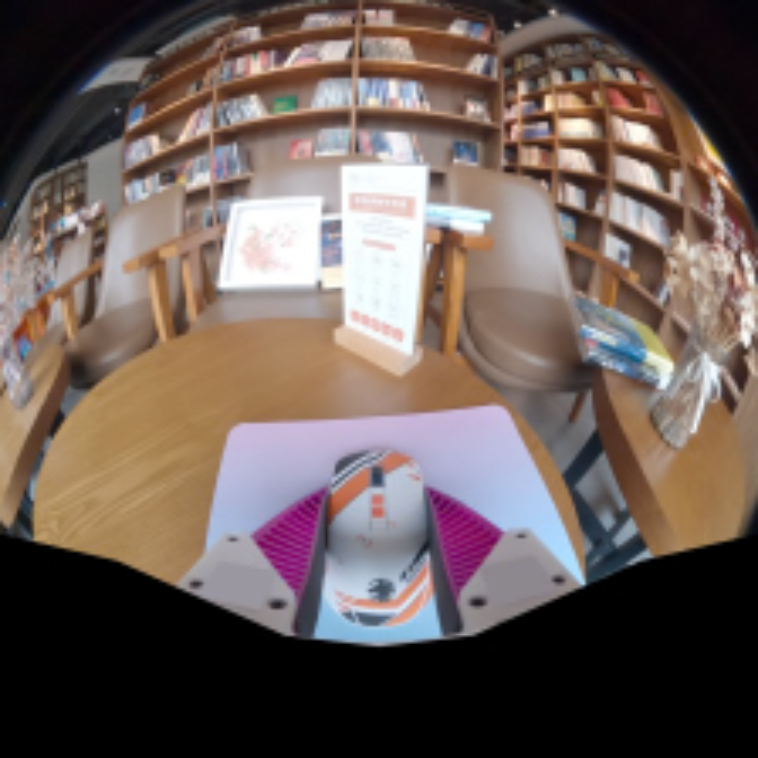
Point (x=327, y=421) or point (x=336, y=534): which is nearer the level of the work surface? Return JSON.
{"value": "point (x=327, y=421)"}
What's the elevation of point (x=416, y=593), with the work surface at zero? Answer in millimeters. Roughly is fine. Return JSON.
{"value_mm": 22}
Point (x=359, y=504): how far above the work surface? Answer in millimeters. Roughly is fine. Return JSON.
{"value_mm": 39}
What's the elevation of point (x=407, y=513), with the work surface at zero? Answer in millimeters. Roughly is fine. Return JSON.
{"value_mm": 39}
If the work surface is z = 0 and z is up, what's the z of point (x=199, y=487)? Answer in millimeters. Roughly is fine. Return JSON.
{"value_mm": 0}
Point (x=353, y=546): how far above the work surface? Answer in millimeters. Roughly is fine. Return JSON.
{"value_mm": 39}
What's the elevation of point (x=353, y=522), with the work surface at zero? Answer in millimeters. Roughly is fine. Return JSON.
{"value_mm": 40}
